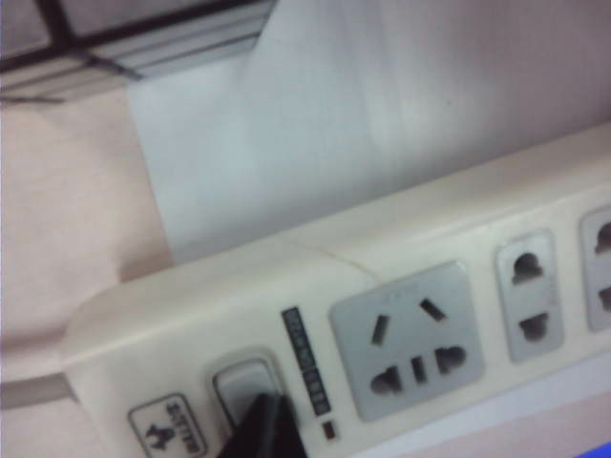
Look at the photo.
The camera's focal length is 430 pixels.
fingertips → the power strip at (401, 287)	1.5 in
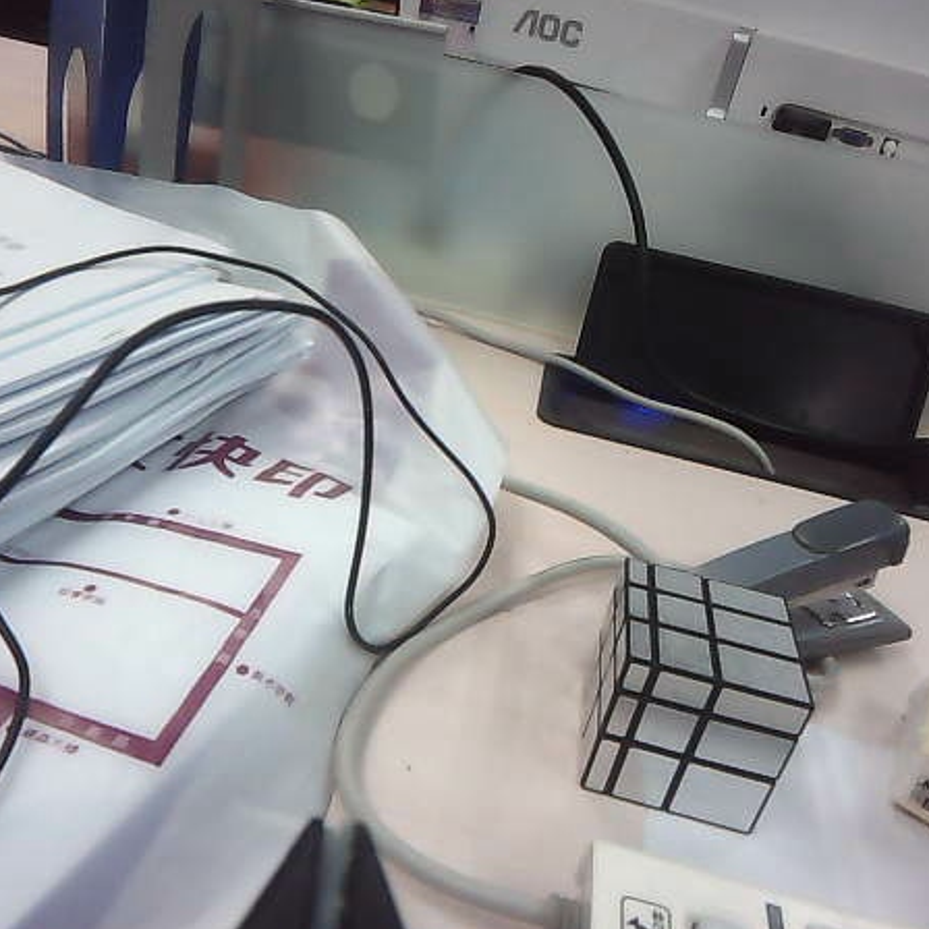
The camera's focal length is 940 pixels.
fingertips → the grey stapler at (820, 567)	12.7 in
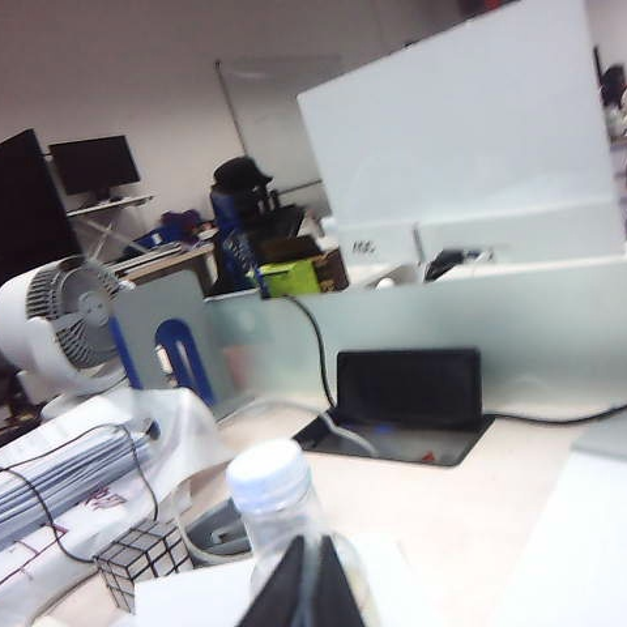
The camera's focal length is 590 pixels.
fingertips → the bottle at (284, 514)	8.4 in
